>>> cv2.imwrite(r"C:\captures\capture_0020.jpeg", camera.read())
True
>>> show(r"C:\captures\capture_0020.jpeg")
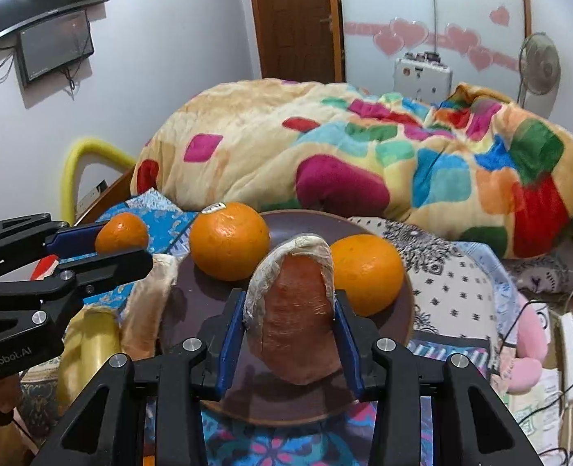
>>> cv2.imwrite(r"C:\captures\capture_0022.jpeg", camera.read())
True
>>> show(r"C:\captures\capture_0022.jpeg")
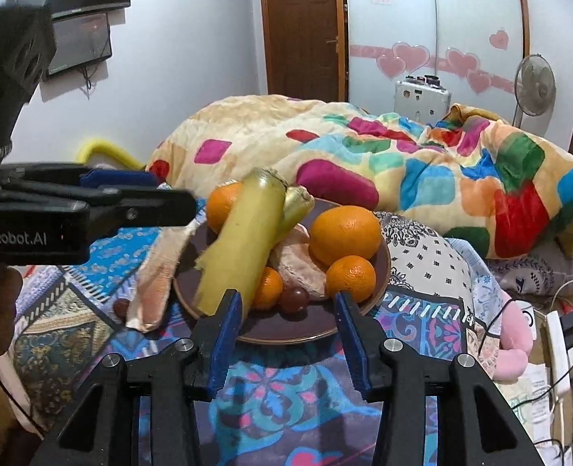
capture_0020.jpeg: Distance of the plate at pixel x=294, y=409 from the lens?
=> ~12.0 centimetres.
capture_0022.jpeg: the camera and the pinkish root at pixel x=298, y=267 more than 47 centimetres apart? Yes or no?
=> No.
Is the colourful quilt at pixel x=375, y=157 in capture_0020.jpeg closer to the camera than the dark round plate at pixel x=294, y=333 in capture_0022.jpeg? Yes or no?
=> No.
